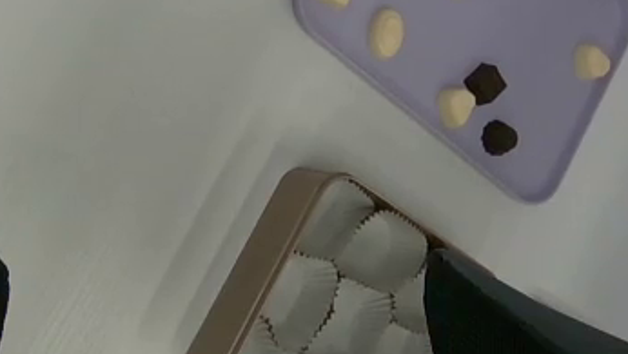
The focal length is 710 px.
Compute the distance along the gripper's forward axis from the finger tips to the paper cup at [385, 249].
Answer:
212 mm.
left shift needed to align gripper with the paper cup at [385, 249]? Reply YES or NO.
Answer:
NO.
